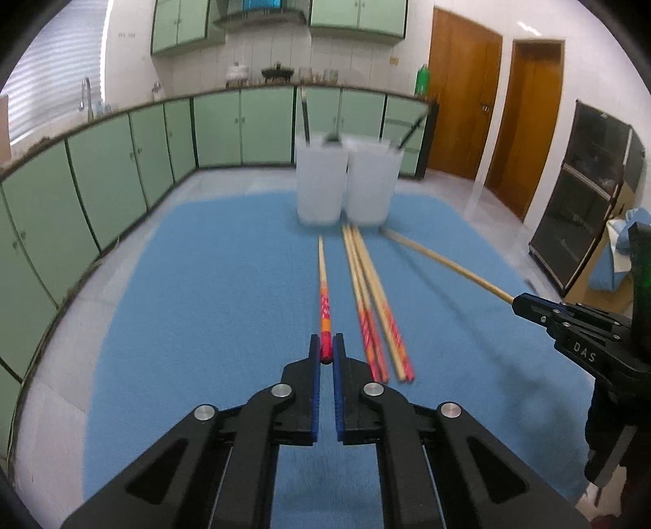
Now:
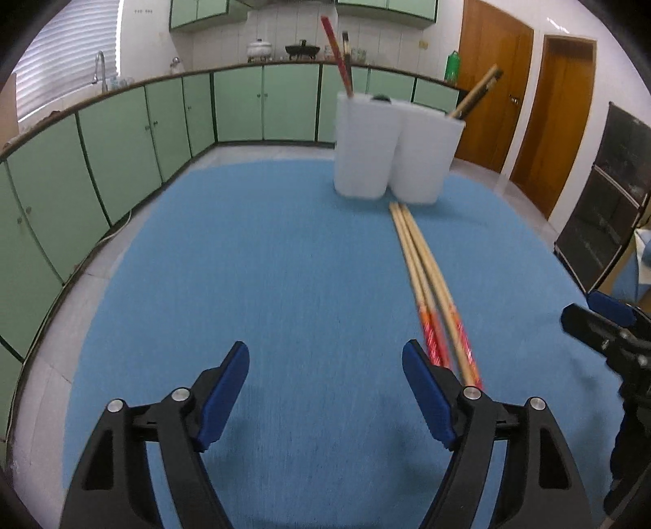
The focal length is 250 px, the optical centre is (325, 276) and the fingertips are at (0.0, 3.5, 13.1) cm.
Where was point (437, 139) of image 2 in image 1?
[379, 171]
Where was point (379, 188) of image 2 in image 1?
[334, 213]
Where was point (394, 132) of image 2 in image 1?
[343, 169]
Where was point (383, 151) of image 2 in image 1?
[334, 185]
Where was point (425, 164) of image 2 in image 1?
[371, 192]
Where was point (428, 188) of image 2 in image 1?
[376, 211]
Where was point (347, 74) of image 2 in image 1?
[304, 120]
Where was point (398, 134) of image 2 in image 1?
[347, 170]
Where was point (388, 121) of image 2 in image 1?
[337, 160]
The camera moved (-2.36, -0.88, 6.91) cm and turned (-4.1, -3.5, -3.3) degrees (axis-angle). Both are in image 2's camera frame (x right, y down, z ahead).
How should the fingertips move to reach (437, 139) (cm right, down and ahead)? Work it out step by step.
In image 1: (379, 171)
Lens distortion: too large to triangulate
Estimated depth ≈ 23.0 cm
Right of the camera ≈ 12.6 cm
Down from the camera ≈ -15.4 cm
From the fingertips = (right, down, depth) − fingertips = (12.6, -15.4, 23.0) − (0.0, 3.5, 13.1) = (12.6, -18.9, 9.9) cm
Between the fingers? no
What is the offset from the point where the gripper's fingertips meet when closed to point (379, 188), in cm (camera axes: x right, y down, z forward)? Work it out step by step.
In image 1: (334, 213)
Lens distortion: too large to triangulate
Estimated depth ≈ 28.6 cm
Right of the camera ≈ 6.6 cm
Down from the camera ≈ -10.8 cm
From the fingertips = (right, down, depth) − fingertips = (6.6, -10.8, 28.6) − (0.0, 3.5, 13.1) = (6.6, -14.3, 15.5) cm
Between the fingers? no
